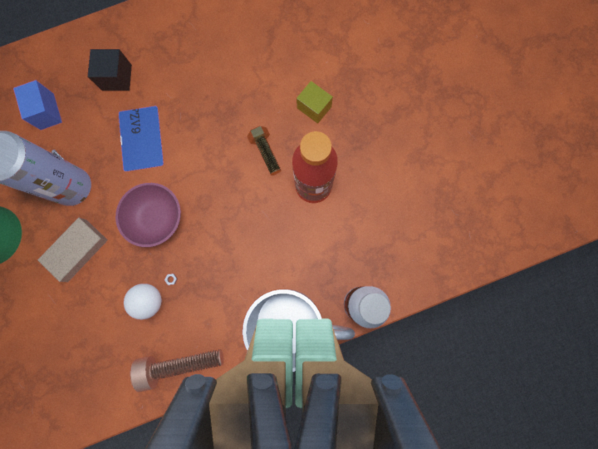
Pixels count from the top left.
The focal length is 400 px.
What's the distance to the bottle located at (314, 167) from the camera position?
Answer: around 40.2 cm
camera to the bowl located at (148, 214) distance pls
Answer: around 52.4 cm
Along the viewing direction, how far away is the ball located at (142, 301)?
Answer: around 46.9 cm
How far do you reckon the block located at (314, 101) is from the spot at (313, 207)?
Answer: around 13.5 cm
